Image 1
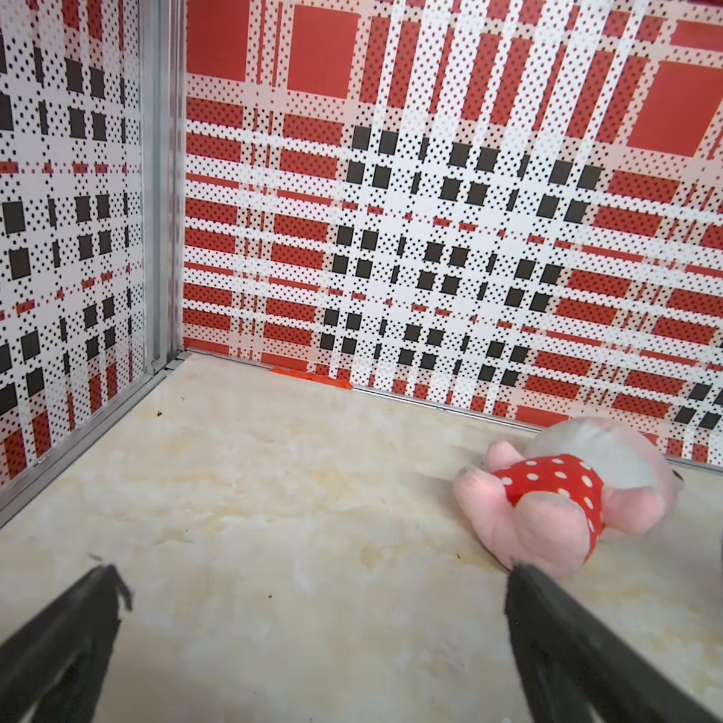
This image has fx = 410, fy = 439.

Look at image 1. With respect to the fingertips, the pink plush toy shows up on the right side of the frame.
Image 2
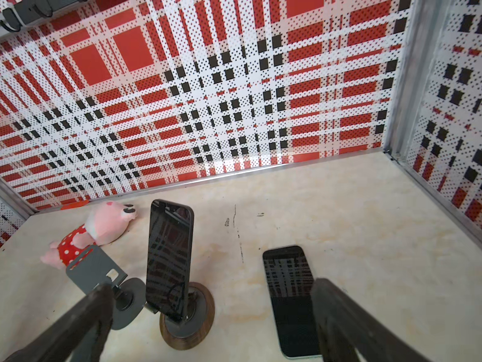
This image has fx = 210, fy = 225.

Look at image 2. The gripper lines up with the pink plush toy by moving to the left.
